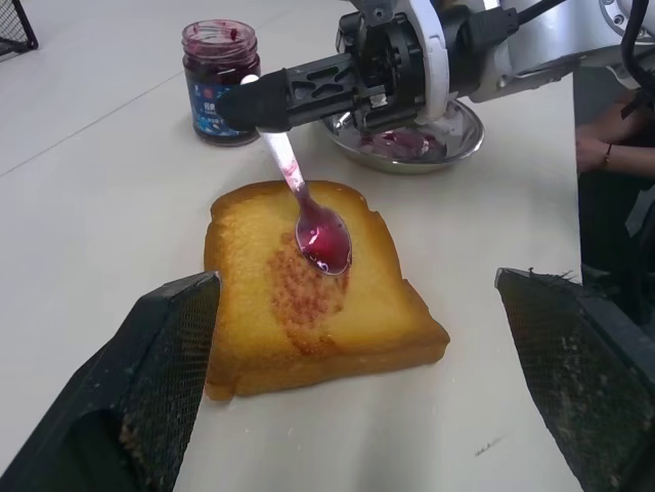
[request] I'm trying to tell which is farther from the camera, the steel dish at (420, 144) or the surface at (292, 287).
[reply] steel dish at (420, 144)
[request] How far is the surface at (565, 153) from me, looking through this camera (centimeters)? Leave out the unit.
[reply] 34.9
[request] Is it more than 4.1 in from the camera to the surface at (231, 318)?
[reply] Yes.
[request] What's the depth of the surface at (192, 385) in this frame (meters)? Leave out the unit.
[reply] 0.079
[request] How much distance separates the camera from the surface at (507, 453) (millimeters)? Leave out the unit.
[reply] 173
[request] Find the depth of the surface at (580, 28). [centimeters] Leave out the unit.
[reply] 19.0
